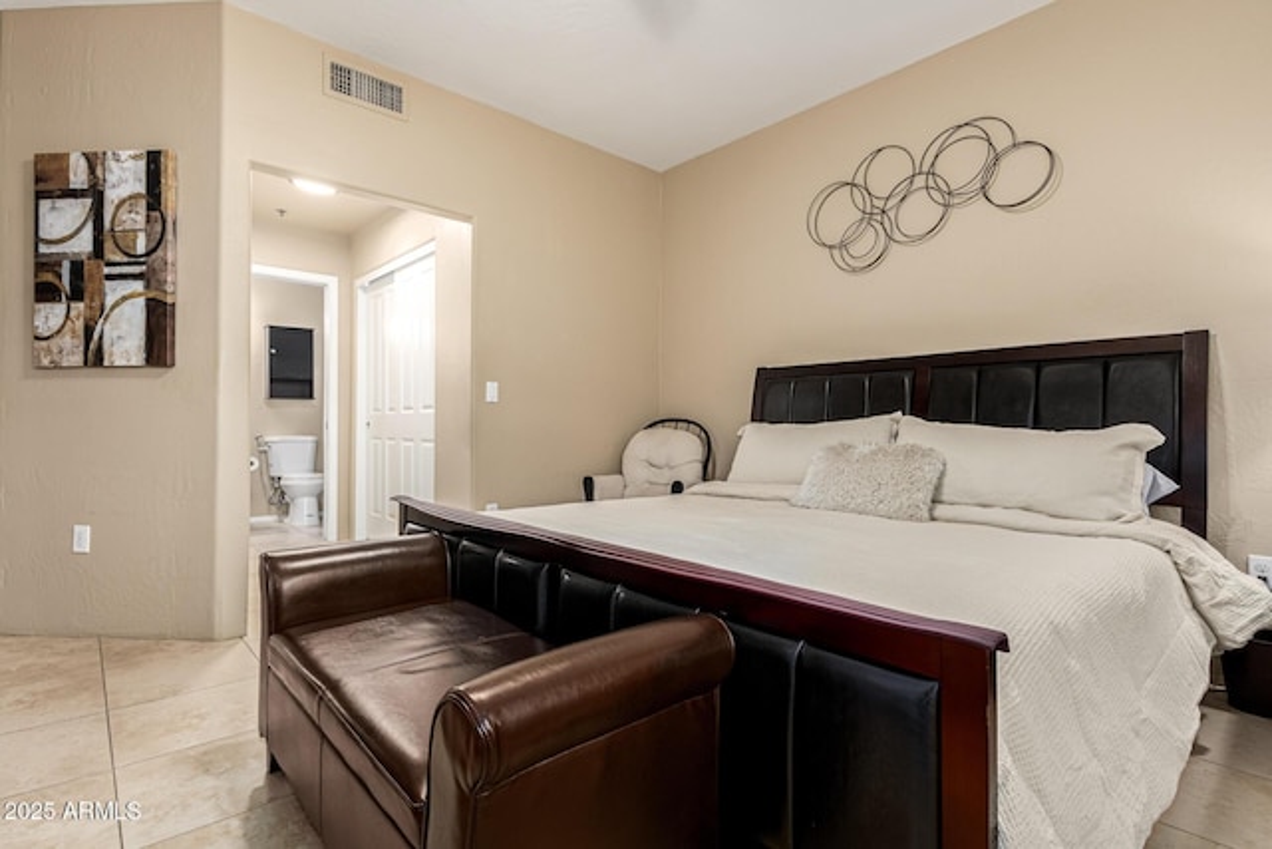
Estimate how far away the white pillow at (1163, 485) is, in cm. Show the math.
Endpoints: (1150, 463), (1150, 506)
True size ≈ 15.2 cm
Size in the image = 506 − 463 = 43 px
Focal length ≈ 630 px
Depth = focal length × true size ÷ size in the image = 630 × 15.2 ÷ 43 = 222.7 cm
